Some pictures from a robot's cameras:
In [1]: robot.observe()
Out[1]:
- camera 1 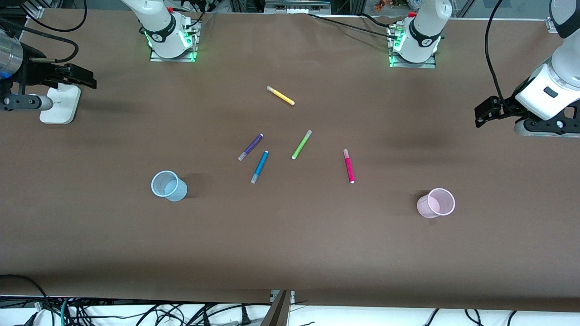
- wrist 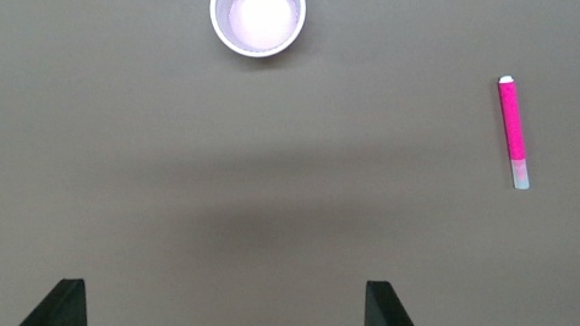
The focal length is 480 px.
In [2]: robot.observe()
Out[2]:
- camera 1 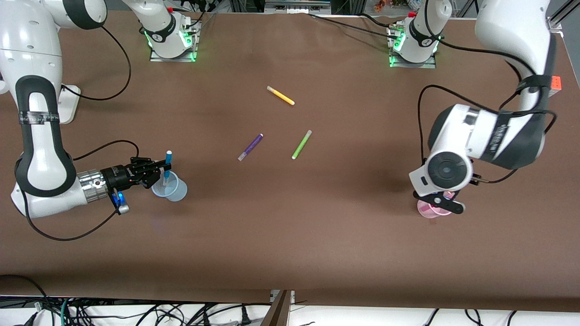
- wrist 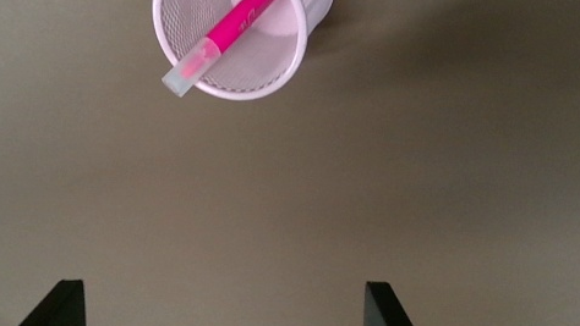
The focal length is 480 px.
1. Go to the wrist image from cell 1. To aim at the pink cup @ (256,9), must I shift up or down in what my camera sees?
Up.
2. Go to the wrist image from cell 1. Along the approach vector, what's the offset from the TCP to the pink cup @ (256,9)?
About 37.8 centimetres.
